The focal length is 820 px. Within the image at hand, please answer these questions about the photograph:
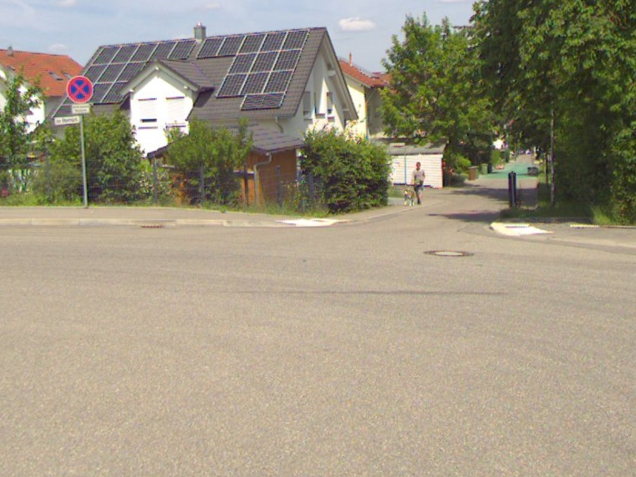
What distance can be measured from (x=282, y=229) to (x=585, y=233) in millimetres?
5492

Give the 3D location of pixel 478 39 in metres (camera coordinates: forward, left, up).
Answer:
(22.20, -4.23, 5.12)

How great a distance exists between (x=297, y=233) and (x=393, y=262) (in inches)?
162

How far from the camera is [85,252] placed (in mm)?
11664

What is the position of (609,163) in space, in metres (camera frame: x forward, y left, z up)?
(19.16, -6.41, 1.65)

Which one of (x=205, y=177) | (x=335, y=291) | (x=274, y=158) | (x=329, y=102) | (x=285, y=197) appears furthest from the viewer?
(x=329, y=102)

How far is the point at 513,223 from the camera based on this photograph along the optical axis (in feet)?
61.0

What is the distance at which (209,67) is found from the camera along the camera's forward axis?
123 feet

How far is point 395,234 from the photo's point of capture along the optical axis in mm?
15308

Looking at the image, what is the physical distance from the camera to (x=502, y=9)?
22207 millimetres

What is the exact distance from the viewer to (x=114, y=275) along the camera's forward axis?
966 cm

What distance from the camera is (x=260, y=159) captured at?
22.3 metres

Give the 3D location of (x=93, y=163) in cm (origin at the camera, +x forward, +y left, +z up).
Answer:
(1925, 541, 172)

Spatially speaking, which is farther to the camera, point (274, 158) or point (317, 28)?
point (317, 28)

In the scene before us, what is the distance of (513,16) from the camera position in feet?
65.2

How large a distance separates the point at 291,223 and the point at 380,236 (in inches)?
108

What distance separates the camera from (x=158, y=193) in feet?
63.5

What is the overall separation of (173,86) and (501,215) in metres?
18.9

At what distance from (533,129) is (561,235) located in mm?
22575

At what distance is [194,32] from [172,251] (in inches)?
1183

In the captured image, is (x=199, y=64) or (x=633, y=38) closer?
(x=633, y=38)

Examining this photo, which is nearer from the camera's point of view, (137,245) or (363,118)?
(137,245)

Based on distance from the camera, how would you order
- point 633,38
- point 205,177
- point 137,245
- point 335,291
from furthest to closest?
point 205,177
point 633,38
point 137,245
point 335,291
